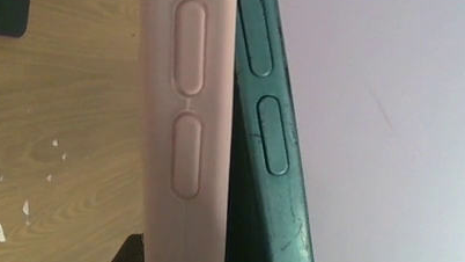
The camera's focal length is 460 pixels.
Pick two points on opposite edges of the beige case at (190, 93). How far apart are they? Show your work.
Real size ≈ 1.1 cm
Edges: (144, 93), (231, 93)
Size in pixels = 231 − 144 = 87 px
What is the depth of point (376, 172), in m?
0.708
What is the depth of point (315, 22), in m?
0.725
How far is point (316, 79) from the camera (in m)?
0.729
